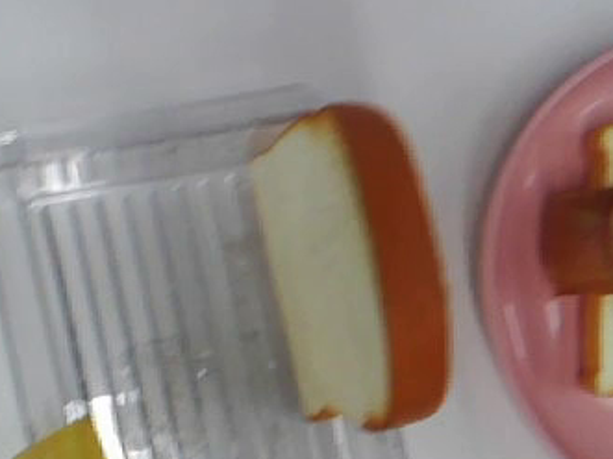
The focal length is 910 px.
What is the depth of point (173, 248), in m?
0.372
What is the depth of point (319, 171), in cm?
26.4
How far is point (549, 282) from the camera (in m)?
0.373
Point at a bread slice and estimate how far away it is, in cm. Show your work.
Location: (339, 197)
Edge pixels: (319, 110), (391, 426)
Size in the image = √((391 − 319)² + (426 − 110)²) = 324 px
Real size ≈ 9.3 cm
Distance from the camera = focal length × real size ÷ size in the image = 910 × 9.3 ÷ 324 = 26.1 cm
